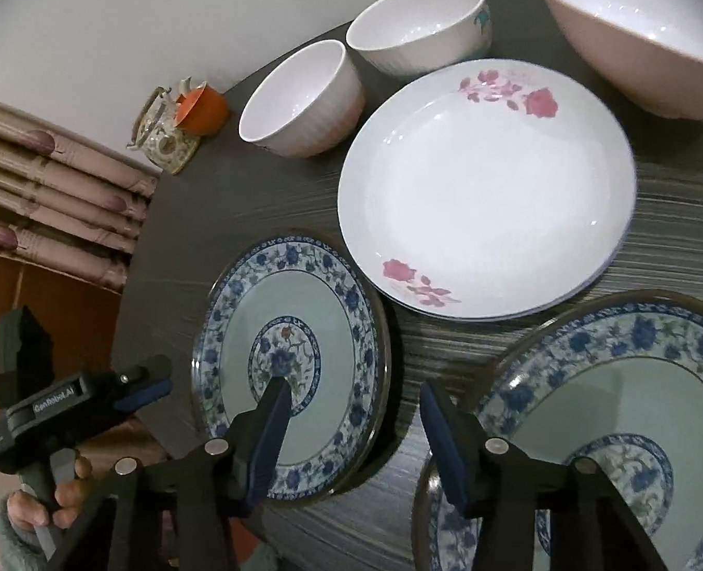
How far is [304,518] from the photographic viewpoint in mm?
165

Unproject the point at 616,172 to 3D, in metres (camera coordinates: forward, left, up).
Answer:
(0.101, -0.120, 0.053)

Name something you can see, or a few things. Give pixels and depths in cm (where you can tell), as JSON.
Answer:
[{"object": "white bowl", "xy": [422, 29]}, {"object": "pink bowl", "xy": [650, 39]}, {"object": "orange bowl", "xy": [201, 107], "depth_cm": 36.4}, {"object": "white rose plate", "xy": [484, 184], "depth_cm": 15.5}, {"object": "teapot", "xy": [163, 133], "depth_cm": 40.4}, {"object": "blue-flowered plate", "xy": [303, 324], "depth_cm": 20.5}]

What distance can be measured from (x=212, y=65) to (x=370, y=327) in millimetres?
534

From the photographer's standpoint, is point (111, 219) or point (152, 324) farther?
point (111, 219)

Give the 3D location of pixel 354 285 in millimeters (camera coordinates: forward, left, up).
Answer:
(173, -2, 0)

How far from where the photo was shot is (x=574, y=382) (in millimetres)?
102

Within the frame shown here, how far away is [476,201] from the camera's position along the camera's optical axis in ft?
0.512

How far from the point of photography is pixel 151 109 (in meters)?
0.403

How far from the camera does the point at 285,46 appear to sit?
1.217ft

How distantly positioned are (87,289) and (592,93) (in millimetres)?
1138

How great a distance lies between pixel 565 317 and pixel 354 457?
4.66 inches

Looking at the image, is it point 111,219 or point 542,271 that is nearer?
point 542,271

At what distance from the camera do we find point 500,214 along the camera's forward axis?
5.78 inches

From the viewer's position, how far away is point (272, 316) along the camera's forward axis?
0.726ft

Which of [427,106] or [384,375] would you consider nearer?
[384,375]

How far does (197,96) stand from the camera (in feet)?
1.172

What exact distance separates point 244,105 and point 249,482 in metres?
0.476
